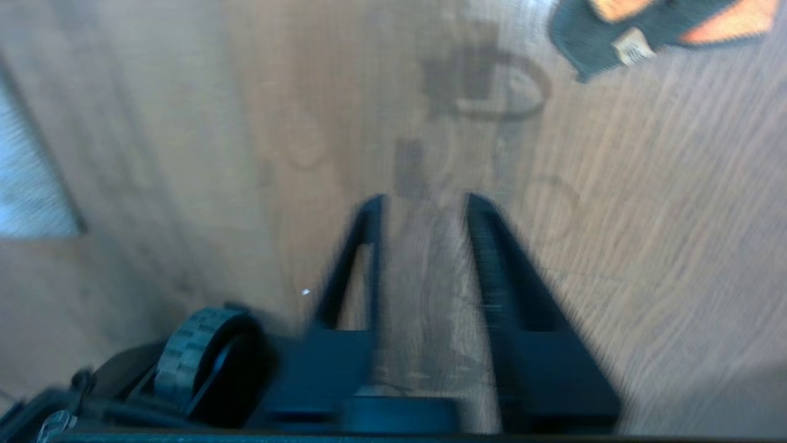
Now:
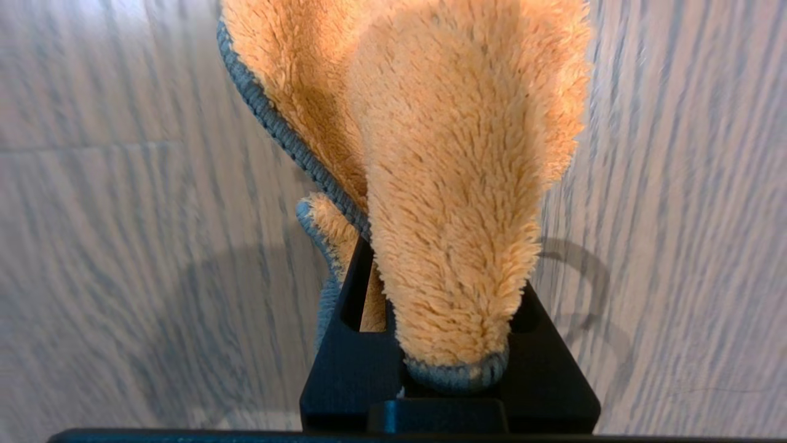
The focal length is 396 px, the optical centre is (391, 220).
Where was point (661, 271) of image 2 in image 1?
out of view
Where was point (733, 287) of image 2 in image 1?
out of view
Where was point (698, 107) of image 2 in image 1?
out of view
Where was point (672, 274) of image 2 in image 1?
out of view
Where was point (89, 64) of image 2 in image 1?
out of view
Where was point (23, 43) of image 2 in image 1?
out of view
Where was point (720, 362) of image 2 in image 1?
out of view
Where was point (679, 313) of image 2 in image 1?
out of view
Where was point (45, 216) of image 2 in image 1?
out of view
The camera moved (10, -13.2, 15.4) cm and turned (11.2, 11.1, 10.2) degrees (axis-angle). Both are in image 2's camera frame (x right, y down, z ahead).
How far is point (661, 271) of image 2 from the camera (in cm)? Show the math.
Same point in image 1: out of view, so can't triangulate
Depth ≈ 16.0 cm
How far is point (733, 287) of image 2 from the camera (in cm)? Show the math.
Same point in image 1: out of view, so can't triangulate
Depth ≈ 16.4 cm
